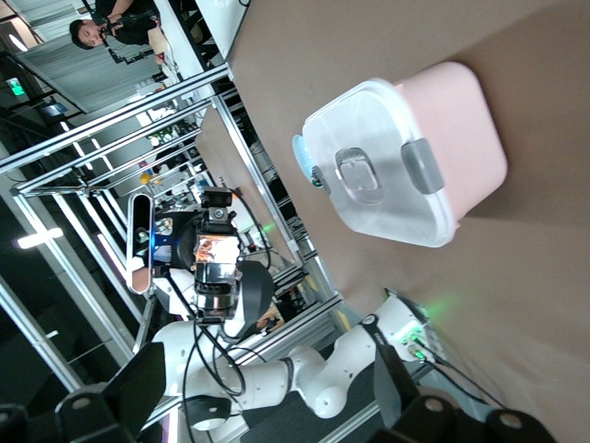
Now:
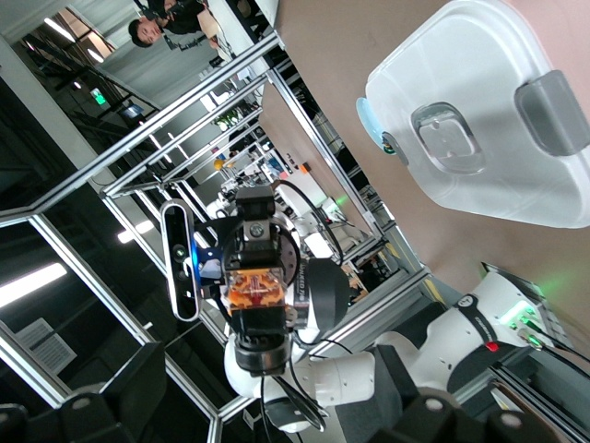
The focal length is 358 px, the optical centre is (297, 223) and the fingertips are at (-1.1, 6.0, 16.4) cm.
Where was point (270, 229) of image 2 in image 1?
[226, 216]
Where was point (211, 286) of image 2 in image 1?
[162, 267]
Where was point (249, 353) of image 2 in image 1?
[206, 297]
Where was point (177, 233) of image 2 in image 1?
[141, 218]
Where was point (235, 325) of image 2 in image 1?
[198, 276]
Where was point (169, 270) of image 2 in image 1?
[129, 248]
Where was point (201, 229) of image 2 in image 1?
[160, 218]
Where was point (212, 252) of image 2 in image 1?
[167, 239]
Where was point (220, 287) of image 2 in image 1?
[170, 269]
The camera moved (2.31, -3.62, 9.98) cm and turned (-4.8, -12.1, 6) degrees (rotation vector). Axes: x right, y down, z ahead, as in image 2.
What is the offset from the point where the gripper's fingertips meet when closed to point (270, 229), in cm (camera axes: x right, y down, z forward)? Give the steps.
Match in image 1: (226, 216)
Lens distortion: small
Corrected for the turn = (226, 216) rotated by (4.8, 12.1, -6) degrees = (300, 190)
Shift in y = 190 - 229 = -39 px
Pixels from centre = 190 - 223 = -33 px
Depth = (focal length × move down - pixels from centre × move ahead) / shift = (358 × (-3.62) - (-33) × 9.98) / (-39) = (-1295.96 - (-329.34)) / (-39) = -966.62 / (-39) = 24.8 cm
Right of the camera = (x - centre x) × depth / focal length = (270 - 297) × 24.8 / 358 = -1.9 cm
Down from the camera = (y - centre y) × depth / focal length = (229 - 223) × 24.8 / 358 = 0.4 cm
From the fingertips = (right, down, depth) - fingertips = (-1.9, 0.4, 24.8) - (-1.1, 6.0, 16.4) = (-0.8, -5.6, 8.4) cm
Would closing now pinch that exact spot? no
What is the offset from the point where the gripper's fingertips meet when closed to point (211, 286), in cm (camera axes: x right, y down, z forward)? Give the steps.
Match in image 1: (162, 267)
Lens distortion: small
Corrected for the turn = (162, 267) rotated by (4.8, 12.1, -6) degrees = (247, 244)
Shift in y = 244 - 286 = -42 px
Pixels from centre = 244 - 223 = 21 px
Depth = (focal length × move down - pixels from centre × move ahead) / shift = (358 × (-3.62) - 21 × 9.98) / (-42) = (-1295.96 - 209.58) / (-42) = -1505.54 / (-42) = 35.8 cm
Right of the camera = (x - centre x) × depth / focal length = (211 - 297) × 35.8 / 358 = -8.6 cm
Down from the camera = (y - centre y) × depth / focal length = (286 - 223) × 35.8 / 358 = 6.3 cm
From the fingertips = (right, down, depth) - fingertips = (-8.6, 6.3, 35.8) - (-1.1, 6.0, 16.4) = (-7.5, 0.3, 19.4) cm
Would closing now pinch that exact spot? no
